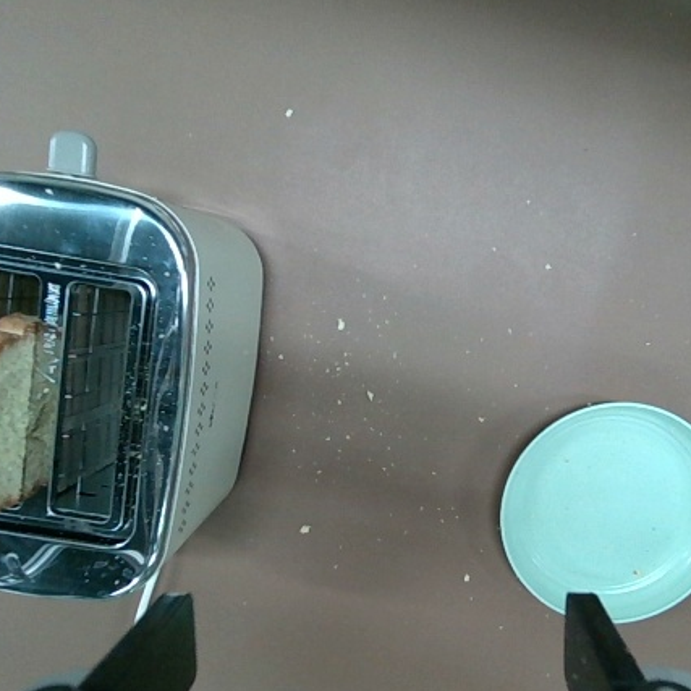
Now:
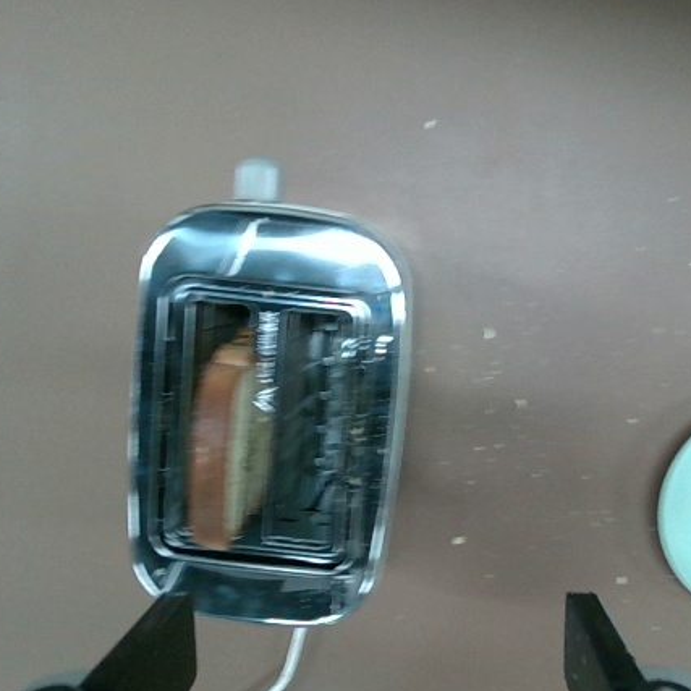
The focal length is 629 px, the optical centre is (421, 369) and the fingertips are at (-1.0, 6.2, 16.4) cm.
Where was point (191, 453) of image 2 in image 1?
out of view
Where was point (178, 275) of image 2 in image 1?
out of view
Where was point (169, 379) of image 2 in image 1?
out of view
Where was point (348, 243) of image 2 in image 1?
[136, 220]
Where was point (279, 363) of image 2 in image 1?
[63, 335]
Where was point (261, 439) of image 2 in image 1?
[49, 410]
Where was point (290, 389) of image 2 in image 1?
[102, 363]
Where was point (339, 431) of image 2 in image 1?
[122, 406]
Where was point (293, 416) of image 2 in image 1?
[102, 390]
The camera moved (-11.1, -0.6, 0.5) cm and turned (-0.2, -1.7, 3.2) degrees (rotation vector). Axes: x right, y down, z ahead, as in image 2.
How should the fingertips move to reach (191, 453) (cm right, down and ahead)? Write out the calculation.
Match in image 1: out of view, so can't triangulate
Depth ≈ 30.6 cm
Right of the camera = (x − centre x) × depth ÷ focal length = (191 − 421) × 30.6 ÷ 629 = -11.2 cm
Down from the camera = (y − centre y) × depth ÷ focal length = (453 − 369) × 30.6 ÷ 629 = 4.1 cm
From the fingertips = (right, down, depth) − fingertips = (-11.2, 4.1, 30.6) − (-1.0, 6.2, 16.4) = (-10.2, -2.1, 14.2) cm
Would the fingertips close on that exact spot? no
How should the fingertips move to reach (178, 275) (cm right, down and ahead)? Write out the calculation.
Match in image 1: out of view, so can't triangulate
Depth ≈ 34.3 cm
Right of the camera = (x − centre x) × depth ÷ focal length = (178 − 421) × 34.3 ÷ 629 = -13.3 cm
Down from the camera = (y − centre y) × depth ÷ focal length = (275 − 369) × 34.3 ÷ 629 = -5.1 cm
From the fingertips = (right, down, depth) − fingertips = (-13.3, -5.1, 34.3) − (-1.0, 6.2, 16.4) = (-12.3, -11.3, 17.9) cm
Would the fingertips close on that exact spot? no
